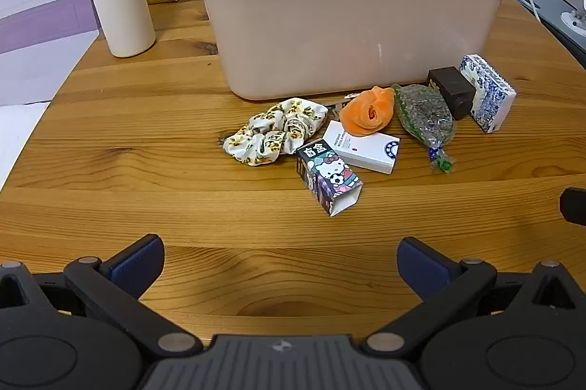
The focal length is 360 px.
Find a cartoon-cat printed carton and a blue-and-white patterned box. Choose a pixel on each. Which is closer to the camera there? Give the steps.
Cartoon-cat printed carton: at (328, 181), depth ~ 23.7 cm
Blue-and-white patterned box: at (488, 93), depth ~ 27.7 cm
Depths: 23.7 < 27.7
Answer: cartoon-cat printed carton
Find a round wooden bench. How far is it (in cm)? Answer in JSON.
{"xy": [138, 138], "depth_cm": 30.9}
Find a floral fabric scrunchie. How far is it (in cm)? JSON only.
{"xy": [272, 134], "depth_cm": 27.3}
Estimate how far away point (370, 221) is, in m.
0.241
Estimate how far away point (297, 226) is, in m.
0.242
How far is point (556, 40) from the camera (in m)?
0.428
